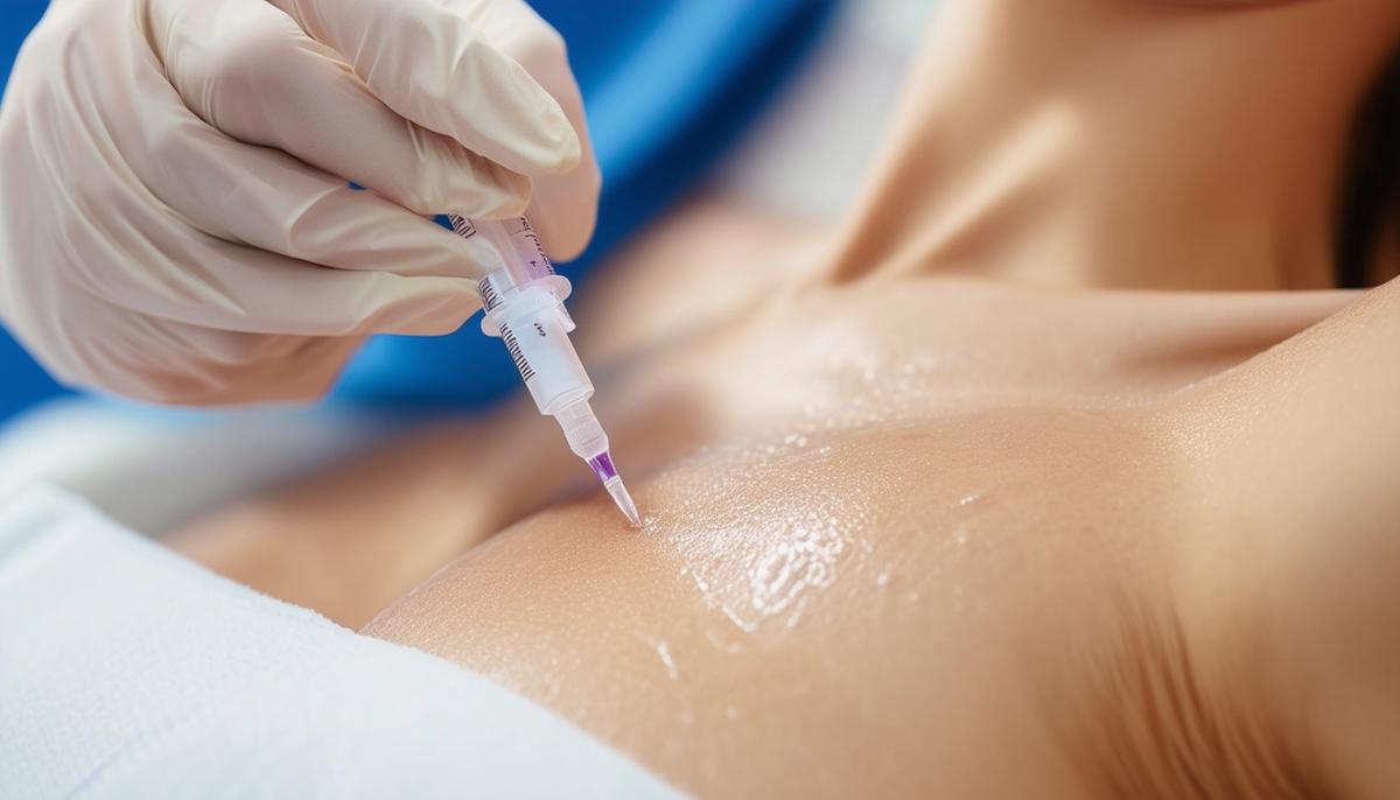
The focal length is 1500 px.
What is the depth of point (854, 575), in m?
0.285
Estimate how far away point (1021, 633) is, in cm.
27.8
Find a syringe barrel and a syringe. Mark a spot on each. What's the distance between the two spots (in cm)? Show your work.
Syringe barrel: pixel (541, 350), depth ~ 32.2 cm
Syringe: pixel (544, 341), depth ~ 32.2 cm
Gap across the image ~ 0.2 cm
Depth gap = 32.2 - 32.2 = 0.0 cm
Distance = sqrt(gap across the image**2 + depth gap**2) = sqrt(0.2**2 + 0.0**2) = 0.2 cm
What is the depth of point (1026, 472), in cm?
30.1
